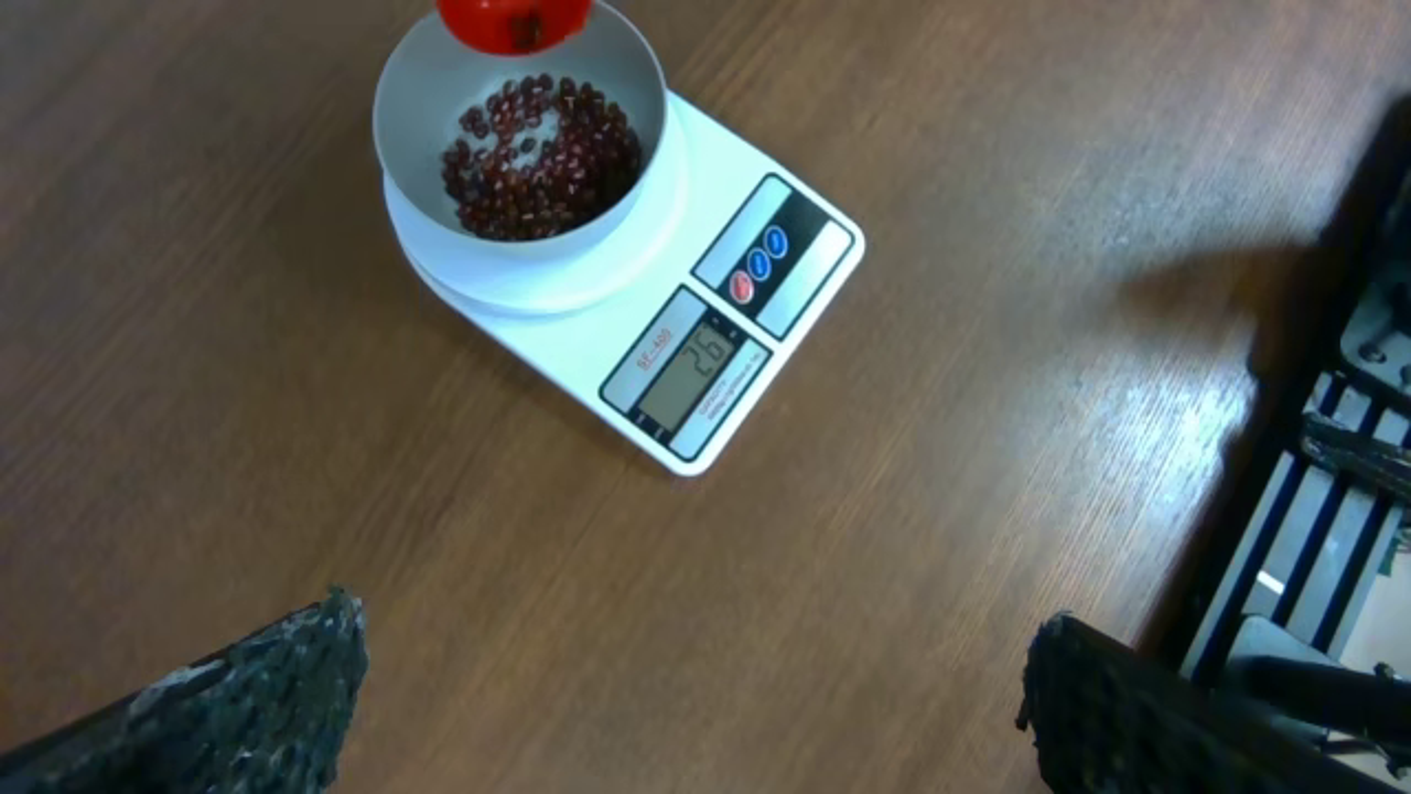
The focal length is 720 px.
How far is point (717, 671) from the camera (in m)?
0.332
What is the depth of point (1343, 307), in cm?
35.6
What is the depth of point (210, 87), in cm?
38.8
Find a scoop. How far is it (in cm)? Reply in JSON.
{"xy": [516, 34], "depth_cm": 27.2}
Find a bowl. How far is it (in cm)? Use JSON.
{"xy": [444, 78], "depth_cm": 32.1}
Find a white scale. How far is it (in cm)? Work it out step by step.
Position in the image: (669, 340)
Endpoints: (520, 358), (702, 114)
Span in pixels = sqrt((702 - 520)^2 + (358 - 114)^2) = 304 px
Physical span: about 15.3 cm
Depth = focal length * physical span / span in pixels = 720 * 15.3 / 304 = 36.2 cm
